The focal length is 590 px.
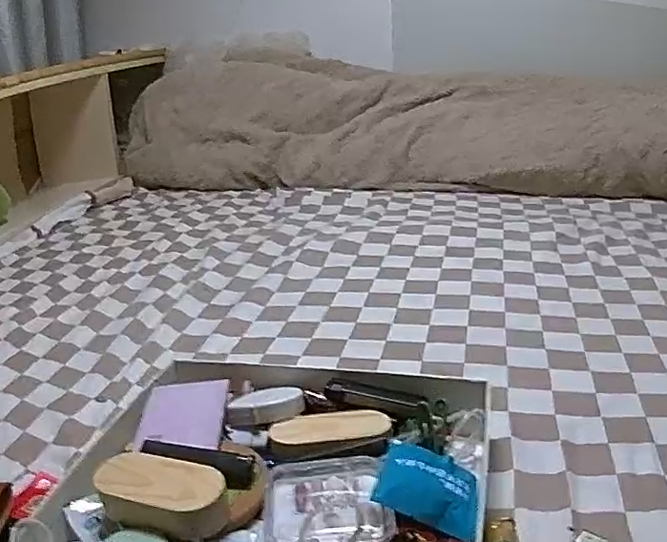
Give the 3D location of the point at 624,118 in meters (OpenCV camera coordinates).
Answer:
(0.526, -0.305, 0.983)

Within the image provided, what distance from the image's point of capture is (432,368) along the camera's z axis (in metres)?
0.529

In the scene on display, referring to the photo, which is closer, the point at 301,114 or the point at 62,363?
the point at 62,363

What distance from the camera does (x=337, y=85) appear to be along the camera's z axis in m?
1.208

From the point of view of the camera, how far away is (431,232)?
85.9 centimetres

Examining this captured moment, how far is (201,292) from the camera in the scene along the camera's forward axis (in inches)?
29.35

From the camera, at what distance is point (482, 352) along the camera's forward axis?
546 millimetres

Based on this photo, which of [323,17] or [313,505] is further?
[323,17]

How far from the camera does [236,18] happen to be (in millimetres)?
1419

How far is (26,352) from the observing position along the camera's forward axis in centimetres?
62.0

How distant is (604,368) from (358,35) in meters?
1.099

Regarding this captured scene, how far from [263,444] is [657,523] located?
27.7 cm

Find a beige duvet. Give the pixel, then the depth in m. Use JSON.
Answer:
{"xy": [546, 146], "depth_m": 1.029}

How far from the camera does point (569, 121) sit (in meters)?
1.034

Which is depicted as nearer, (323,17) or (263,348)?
(263,348)

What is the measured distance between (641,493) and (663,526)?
0.110 feet

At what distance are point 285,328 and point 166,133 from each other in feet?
2.481

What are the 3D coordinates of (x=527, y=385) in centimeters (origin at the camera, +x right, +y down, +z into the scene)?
(16.8, 9.7, 48.6)
